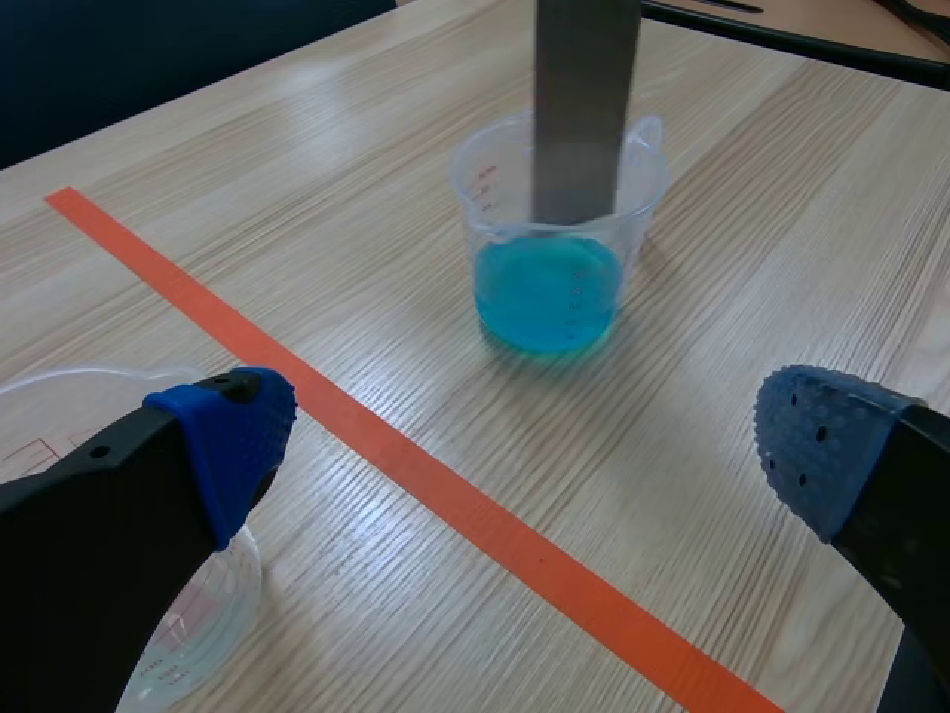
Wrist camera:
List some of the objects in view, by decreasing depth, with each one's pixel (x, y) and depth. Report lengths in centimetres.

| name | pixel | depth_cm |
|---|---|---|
| clear plastic measuring cup | [538, 287] | 25.8 |
| metal spatula | [585, 49] | 20.1 |
| orange tape strip | [673, 664] | 19.9 |
| clear plastic measuring cup | [43, 416] | 18.2 |

